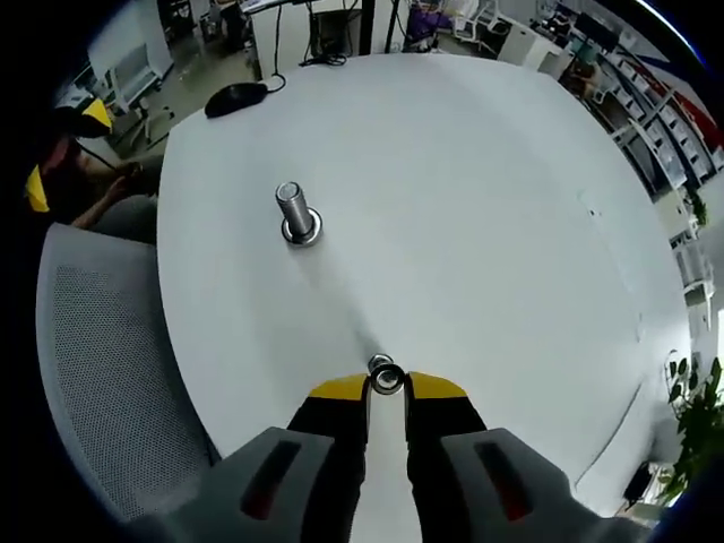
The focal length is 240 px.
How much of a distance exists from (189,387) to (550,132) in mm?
673

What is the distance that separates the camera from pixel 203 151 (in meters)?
0.236

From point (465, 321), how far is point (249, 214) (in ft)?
0.763

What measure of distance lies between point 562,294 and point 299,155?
0.346 m

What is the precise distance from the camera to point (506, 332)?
0.201 metres

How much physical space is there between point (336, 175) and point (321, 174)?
16 millimetres

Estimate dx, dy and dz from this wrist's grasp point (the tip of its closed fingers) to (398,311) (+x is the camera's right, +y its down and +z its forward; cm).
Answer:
(0.5, -2.1, 7.0)

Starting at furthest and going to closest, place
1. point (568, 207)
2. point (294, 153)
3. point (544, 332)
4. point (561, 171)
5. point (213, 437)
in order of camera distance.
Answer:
1. point (561, 171)
2. point (568, 207)
3. point (294, 153)
4. point (544, 332)
5. point (213, 437)

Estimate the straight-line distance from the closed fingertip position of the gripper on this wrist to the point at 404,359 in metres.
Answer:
0.062

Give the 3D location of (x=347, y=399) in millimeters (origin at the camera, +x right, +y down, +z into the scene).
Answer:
(-12, 50, 81)

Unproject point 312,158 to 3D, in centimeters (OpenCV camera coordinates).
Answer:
(-7.4, -12.4, 23.8)

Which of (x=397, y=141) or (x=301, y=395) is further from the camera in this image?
(x=397, y=141)

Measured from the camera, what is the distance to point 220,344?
6.79 inches

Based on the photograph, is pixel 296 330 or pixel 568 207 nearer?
pixel 296 330

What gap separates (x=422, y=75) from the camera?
326 mm

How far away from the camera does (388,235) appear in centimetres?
21.8

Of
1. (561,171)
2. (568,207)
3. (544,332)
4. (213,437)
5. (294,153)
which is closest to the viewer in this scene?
(213,437)

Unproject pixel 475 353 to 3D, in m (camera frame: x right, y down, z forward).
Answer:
(0.086, 0.075, 0.192)

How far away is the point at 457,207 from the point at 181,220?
1.033ft

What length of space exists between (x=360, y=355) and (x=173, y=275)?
21.4cm

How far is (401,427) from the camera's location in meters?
0.168

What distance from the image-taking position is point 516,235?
0.767 feet

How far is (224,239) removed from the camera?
20.2cm

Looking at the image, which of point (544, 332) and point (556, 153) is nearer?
point (544, 332)

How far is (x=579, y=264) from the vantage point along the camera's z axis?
0.235 meters

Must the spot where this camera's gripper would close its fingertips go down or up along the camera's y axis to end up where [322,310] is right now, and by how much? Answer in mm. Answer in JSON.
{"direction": "up", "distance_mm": 22}

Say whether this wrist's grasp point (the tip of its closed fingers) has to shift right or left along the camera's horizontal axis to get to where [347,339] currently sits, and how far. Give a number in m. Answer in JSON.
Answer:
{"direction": "left", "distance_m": 0.037}
